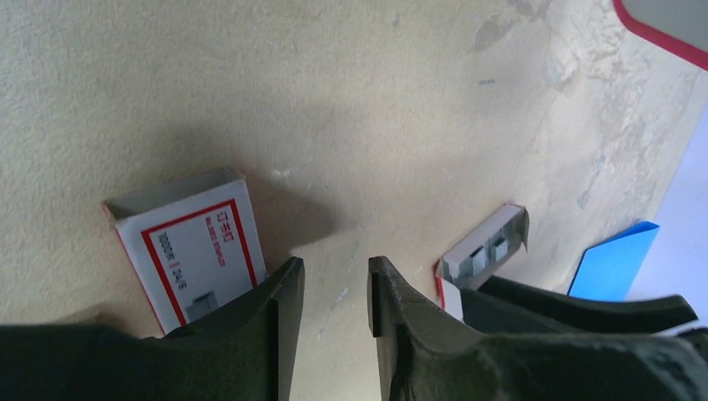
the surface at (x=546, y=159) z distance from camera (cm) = 26.9
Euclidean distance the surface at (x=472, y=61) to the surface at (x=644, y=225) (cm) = 51.8
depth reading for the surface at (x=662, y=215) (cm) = 58.7
